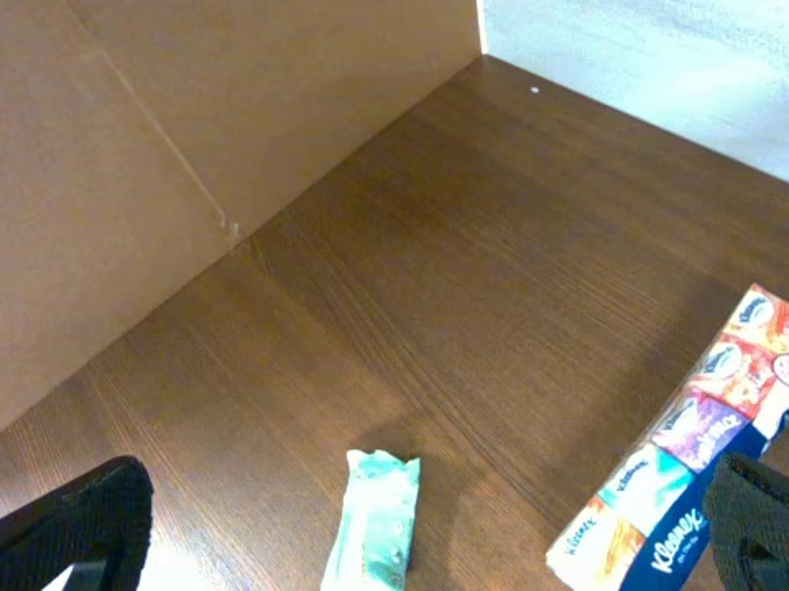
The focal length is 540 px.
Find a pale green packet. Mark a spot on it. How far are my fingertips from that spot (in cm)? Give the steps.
Where the fingertips would meet: at (444, 485), depth ≈ 9.5 cm
Pale green packet: at (373, 540), depth ≈ 38.1 cm
Ahead = object depth − fingertip depth = 38.1 − 9.5 = 28.6 cm
Right of the fingertips ≈ -5.3 cm
Down from the fingertips ≈ 14.1 cm
Distance = √(ahead² + right² + down²) = √(28.6² + (-5.3)² + 14.1²) = 32.3 cm
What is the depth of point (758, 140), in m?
0.535
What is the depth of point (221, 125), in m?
0.522
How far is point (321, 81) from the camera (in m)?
0.578
